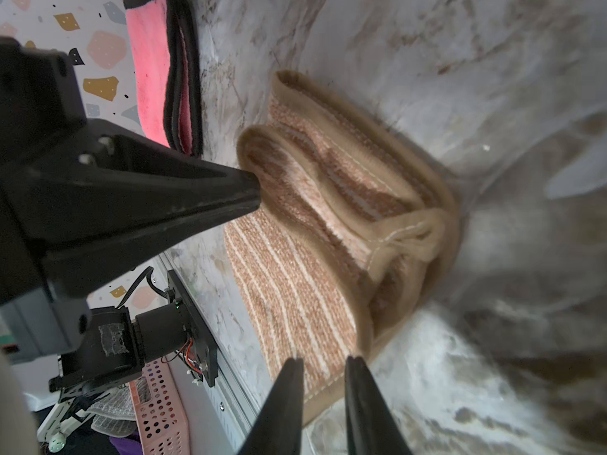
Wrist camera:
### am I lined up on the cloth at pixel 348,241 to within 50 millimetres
yep

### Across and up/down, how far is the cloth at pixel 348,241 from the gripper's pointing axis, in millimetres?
right by 9 / up by 24

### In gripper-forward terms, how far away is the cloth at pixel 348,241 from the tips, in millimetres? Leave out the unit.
39

